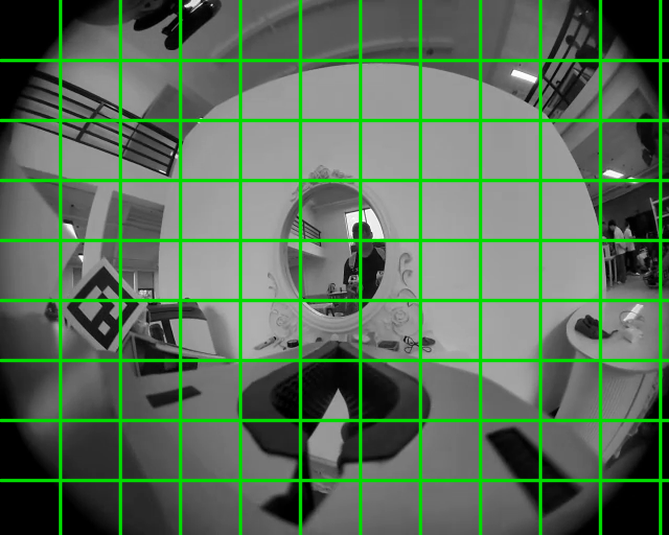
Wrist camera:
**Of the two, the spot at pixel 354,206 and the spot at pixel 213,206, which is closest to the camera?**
spot at pixel 354,206

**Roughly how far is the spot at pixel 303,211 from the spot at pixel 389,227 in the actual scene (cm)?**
39.0

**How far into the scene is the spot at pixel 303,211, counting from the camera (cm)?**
69.7

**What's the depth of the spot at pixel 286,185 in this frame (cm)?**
69.9

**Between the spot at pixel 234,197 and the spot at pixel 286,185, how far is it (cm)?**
39.5

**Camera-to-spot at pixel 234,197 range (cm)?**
81.0

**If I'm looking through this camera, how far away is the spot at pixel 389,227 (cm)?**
56.1

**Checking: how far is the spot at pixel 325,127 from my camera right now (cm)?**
65.9

